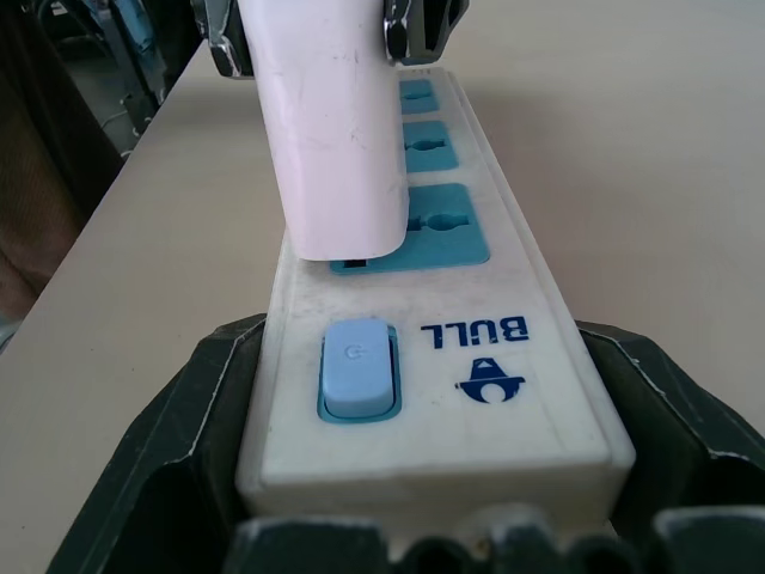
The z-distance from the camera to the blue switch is three inches.
